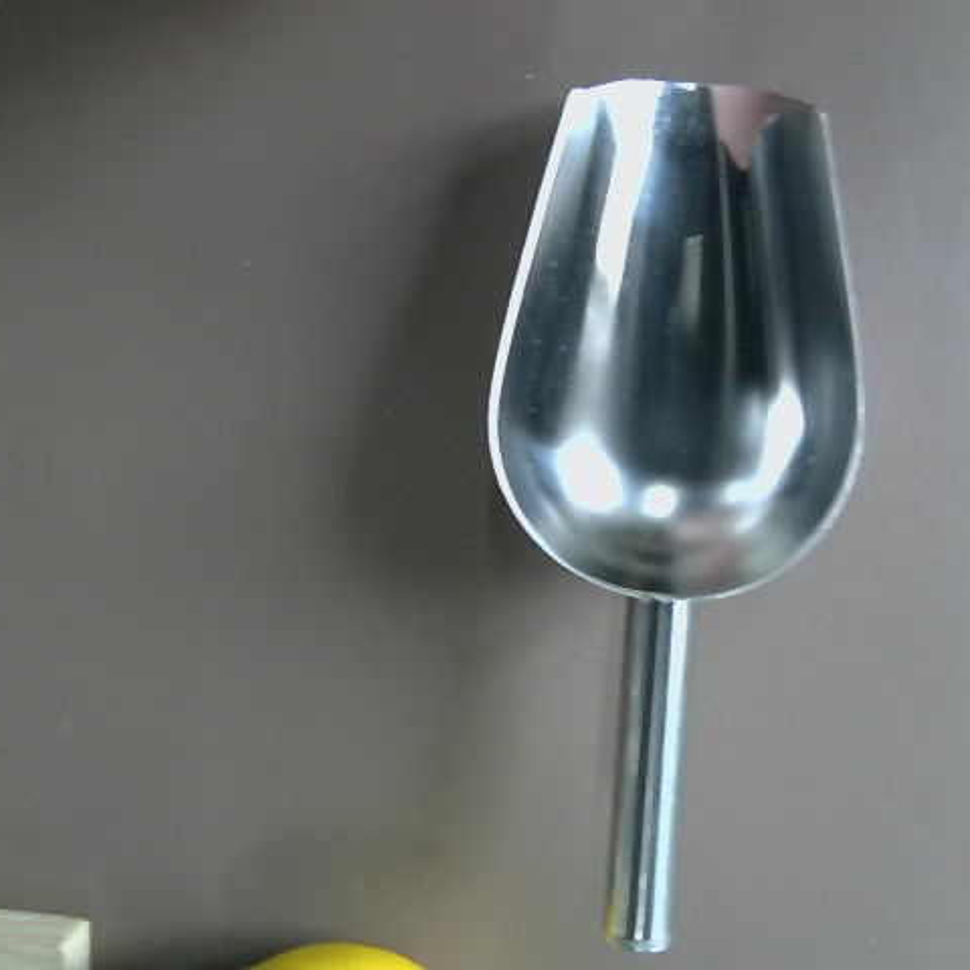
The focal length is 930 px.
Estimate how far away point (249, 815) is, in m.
0.308
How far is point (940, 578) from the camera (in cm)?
29.6
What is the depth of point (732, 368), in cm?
26.9
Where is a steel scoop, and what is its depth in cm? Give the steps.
Pixel: (680, 364)
Opposite edges: (498, 482), (813, 545)
Size in the image = sqrt((813 - 498)^2 + (545 - 482)^2) = 321 px
Actual size: about 8.5 cm
Depth = focal length * actual size / size in the image = 930 * 8.5 / 321 = 24.6 cm
